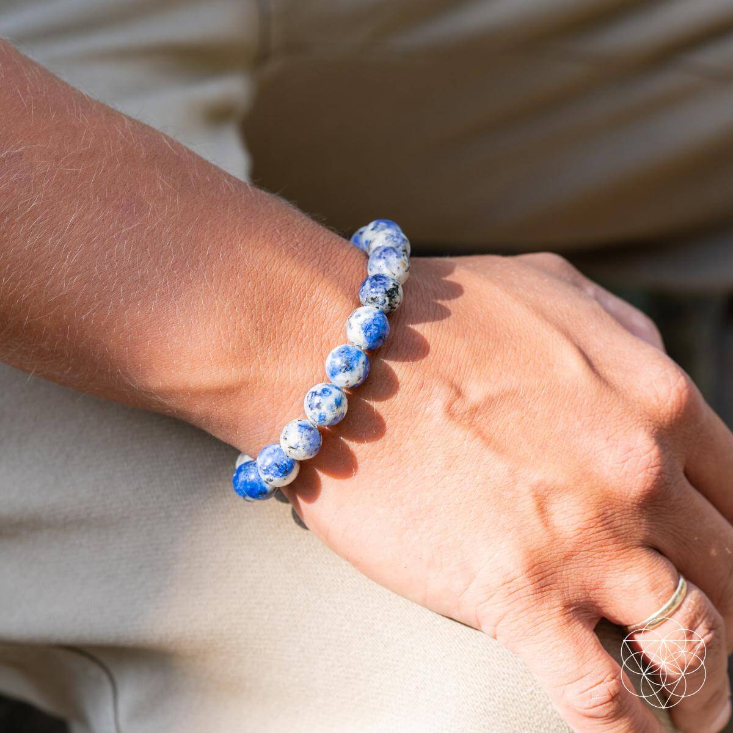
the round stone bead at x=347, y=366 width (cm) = 1.0
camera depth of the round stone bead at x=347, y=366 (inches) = 10.4
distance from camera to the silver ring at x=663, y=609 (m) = 0.271
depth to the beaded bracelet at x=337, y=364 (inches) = 10.4
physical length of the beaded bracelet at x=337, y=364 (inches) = 2.7
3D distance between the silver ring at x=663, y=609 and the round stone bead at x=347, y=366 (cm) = 9.4
